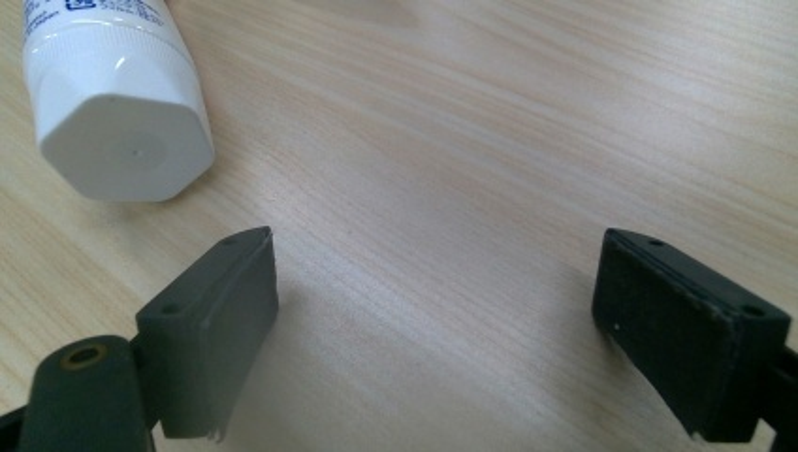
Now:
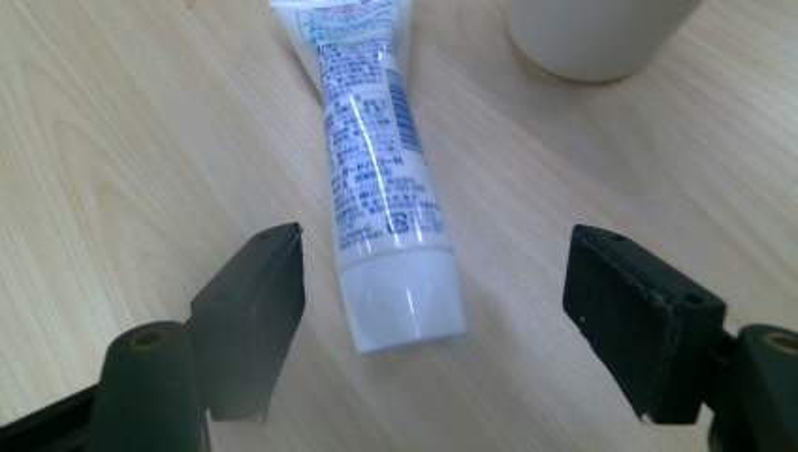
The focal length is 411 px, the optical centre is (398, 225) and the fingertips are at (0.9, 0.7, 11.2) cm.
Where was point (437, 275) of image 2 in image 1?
[138, 51]
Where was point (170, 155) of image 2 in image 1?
out of view
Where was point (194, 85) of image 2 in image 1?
out of view
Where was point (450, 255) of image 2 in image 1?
[169, 45]
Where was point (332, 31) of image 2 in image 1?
out of view
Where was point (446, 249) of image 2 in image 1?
[160, 38]
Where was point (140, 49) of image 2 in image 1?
out of view
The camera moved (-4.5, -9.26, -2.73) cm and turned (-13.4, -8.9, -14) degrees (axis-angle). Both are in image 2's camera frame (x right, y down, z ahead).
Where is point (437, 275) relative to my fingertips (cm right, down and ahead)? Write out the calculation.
Same point in image 1: (138, 51)
Lens distortion: small
Without the rotation = (138, 51) rotated by (13.4, 8.9, 14) degrees = (252, -114)
Disparity in y = -114 - 275 = -389 px
Pixels from centre = -114 - 225 = -339 px
Depth = (focal length · move down - pixels from centre · move ahead) / disparity = (411 · (-9.26) - (-339) · (-2.73)) / (-389) = (-3805.86 - 925.47) / (-389) = -4731.33 / (-389) = 12.2 cm
Right of the camera = (x - centre x) · depth / focal length = (437 - 398) · 12.2 / 411 = 1.2 cm
Down from the camera = (y - centre y) · depth / focal length = (275 - 225) · 12.2 / 411 = 1.5 cm
From the fingertips = (right, down, depth) - fingertips = (1.2, 1.5, 12.2) - (0.9, 0.7, 11.2) = (0.3, 0.8, 1.0) cm
Between the fingers? maybe
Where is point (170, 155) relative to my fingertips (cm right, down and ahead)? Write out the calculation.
Same point in image 1: out of view, so can't triangulate
Estimated depth ≈ 17.5 cm
Right of the camera = (x - centre x) · depth / focal length = (170 - 398) · 17.5 / 411 = -9.7 cm
Down from the camera = (y - centre y) · depth / focal length = (155 - 225) · 17.5 / 411 = -3.0 cm
From the fingertips = (right, down, depth) - fingertips = (-9.7, -3.0, 17.5) - (0.9, 0.7, 11.2) = (-10.6, -3.7, 6.3) cm
Between the fingers? no
